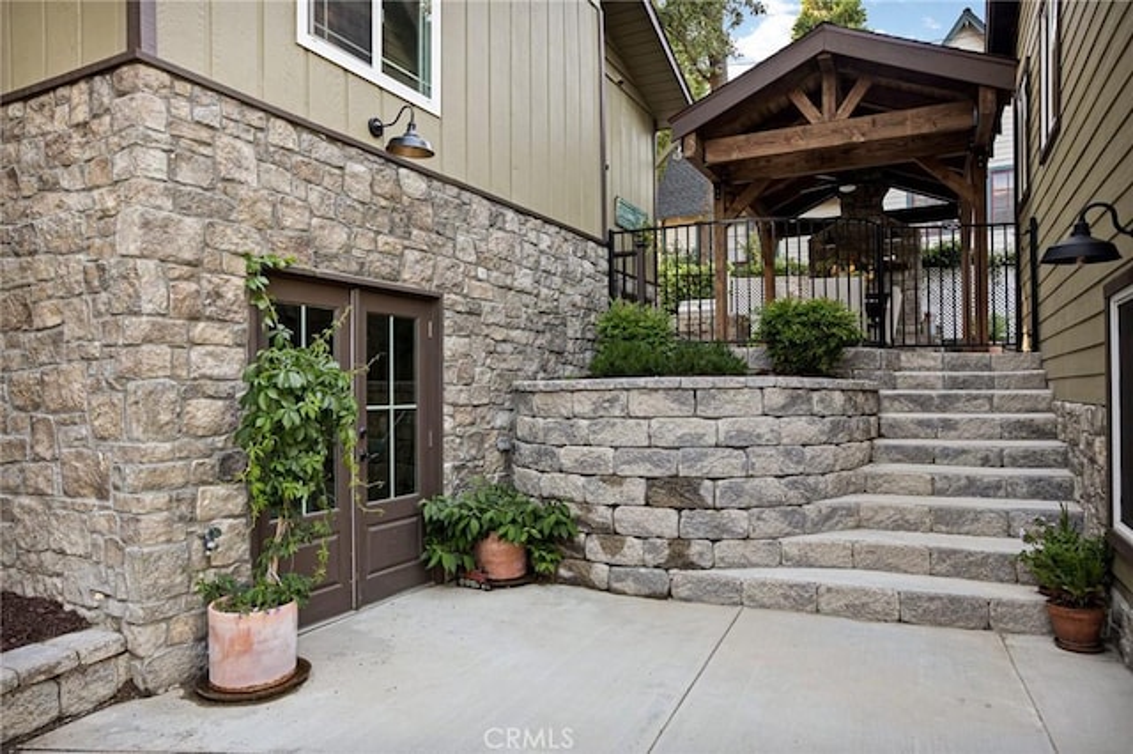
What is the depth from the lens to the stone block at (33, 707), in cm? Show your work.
Edge pixels: (0, 720), (59, 700)
True size across the view ≈ 24.6 cm
Size in pixels = √((59 − 0)² + (720 − 700)²) = 62 px
Focal length ≈ 750 px
Depth = focal length × true size ÷ size in pixels = 750 × 24.6 ÷ 62 = 297.6 cm
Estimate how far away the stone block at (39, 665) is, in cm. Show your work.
Edge pixels: (0, 675), (76, 654)
True size across the view ≈ 31.8 cm
Size in pixels = √((76 − 0)² + (675 − 654)²) = 79 px
Depth = focal length × true size ÷ size in pixels = 750 × 31.8 ÷ 79 = 301.9 cm
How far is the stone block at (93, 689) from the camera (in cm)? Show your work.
Edge pixels: (59, 698), (127, 674)
True size across the view ≈ 30.7 cm
Size in pixels = √((127 − 59)² + (698 − 674)²) = 72 px
Depth = focal length × true size ÷ size in pixels = 750 × 30.7 ÷ 72 = 319.8 cm
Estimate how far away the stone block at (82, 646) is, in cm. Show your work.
Edge pixels: (48, 640), (126, 646)
True size across the view ≈ 33.6 cm
Size in pixels = √((126 − 48)² + (646 − 640)²) = 78 px
Depth = focal length × true size ÷ size in pixels = 750 × 33.6 ÷ 78 = 323.1 cm
